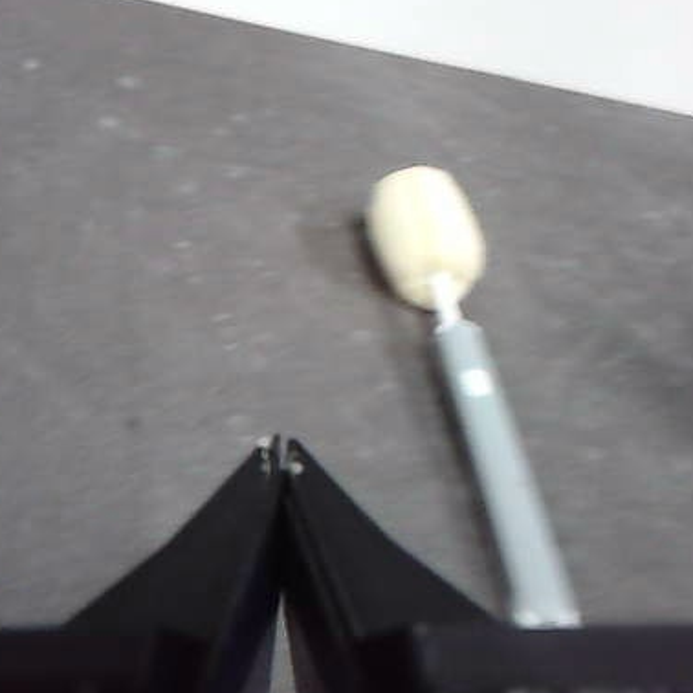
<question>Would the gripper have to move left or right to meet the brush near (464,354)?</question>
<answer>right</answer>
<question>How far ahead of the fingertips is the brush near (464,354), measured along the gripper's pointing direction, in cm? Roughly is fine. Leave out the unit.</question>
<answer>23</answer>
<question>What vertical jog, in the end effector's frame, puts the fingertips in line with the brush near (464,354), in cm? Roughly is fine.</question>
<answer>down: 8</answer>
